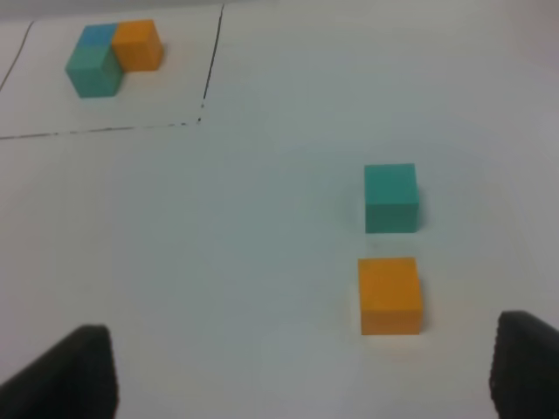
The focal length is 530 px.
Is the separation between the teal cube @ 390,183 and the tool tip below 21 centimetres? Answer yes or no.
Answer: no
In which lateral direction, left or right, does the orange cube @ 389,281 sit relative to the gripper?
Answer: Looks like right.
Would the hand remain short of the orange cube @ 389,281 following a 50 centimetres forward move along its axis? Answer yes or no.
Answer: no
